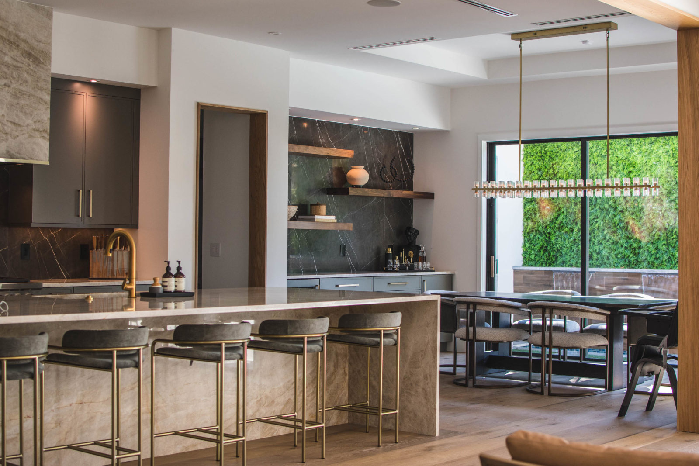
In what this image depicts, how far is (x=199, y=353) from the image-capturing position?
3852 mm

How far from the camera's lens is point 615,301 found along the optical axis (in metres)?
6.50

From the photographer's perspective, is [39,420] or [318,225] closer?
[39,420]

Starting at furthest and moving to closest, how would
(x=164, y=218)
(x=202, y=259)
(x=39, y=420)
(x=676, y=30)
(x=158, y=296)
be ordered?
(x=202, y=259) → (x=164, y=218) → (x=676, y=30) → (x=158, y=296) → (x=39, y=420)

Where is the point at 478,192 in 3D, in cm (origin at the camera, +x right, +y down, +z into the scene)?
(124, -39, 745)

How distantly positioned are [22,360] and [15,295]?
41.7 inches

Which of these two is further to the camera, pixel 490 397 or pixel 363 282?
pixel 363 282

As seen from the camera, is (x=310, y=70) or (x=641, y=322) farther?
(x=310, y=70)

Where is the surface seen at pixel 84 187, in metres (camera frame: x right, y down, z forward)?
(-2.07, -0.36, 6.08)

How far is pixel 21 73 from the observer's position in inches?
214

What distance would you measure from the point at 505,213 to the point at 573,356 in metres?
1.72

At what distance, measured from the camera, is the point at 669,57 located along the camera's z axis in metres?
7.24

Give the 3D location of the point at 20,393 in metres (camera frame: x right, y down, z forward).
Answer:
(-1.52, 0.74, 3.59)

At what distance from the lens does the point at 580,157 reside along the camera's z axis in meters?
8.13

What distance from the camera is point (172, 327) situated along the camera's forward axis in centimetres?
432

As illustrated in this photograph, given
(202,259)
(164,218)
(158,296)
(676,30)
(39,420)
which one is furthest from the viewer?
(202,259)

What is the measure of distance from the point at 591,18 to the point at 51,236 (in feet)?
15.1

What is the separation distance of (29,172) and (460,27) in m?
3.48

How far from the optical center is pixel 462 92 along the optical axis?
877 centimetres

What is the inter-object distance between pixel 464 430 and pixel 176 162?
305 centimetres

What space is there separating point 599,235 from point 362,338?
433 centimetres

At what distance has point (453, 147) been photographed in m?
8.87

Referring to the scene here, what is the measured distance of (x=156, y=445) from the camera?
14.1 ft
